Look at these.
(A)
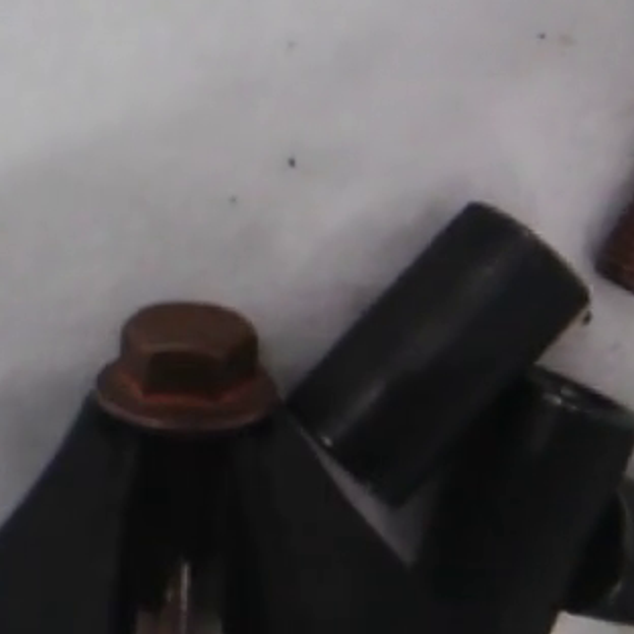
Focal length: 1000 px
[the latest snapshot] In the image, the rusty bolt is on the left.
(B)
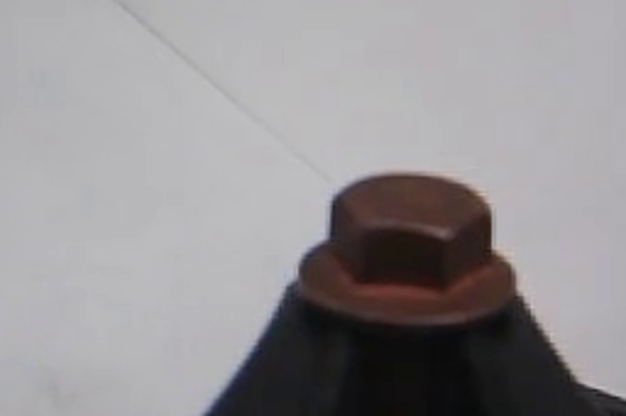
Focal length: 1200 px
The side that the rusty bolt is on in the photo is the right.
